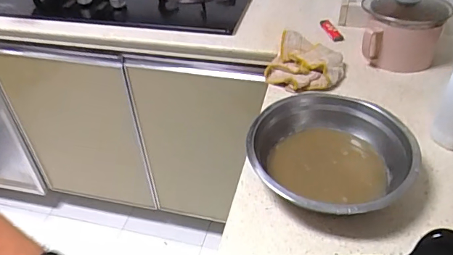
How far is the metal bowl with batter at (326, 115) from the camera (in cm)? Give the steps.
Opposite edges: (246, 153), (421, 153)
Physical span ~ 25.6 cm
Span in the image = 421 - 246 = 175 px
Focal length ~ 420 px
Distance from the camera = focal length * physical span / span in the image = 420 * 25.6 / 175 = 61.4 cm
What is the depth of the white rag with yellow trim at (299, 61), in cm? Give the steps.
Opposite edges: (280, 45), (344, 75)
Physical span ~ 14.4 cm
Span in the image = sqrt((344 - 280)**2 + (75 - 45)**2) = 71 px
Distance from the camera = focal length * physical span / span in the image = 420 * 14.4 / 71 = 85.2 cm
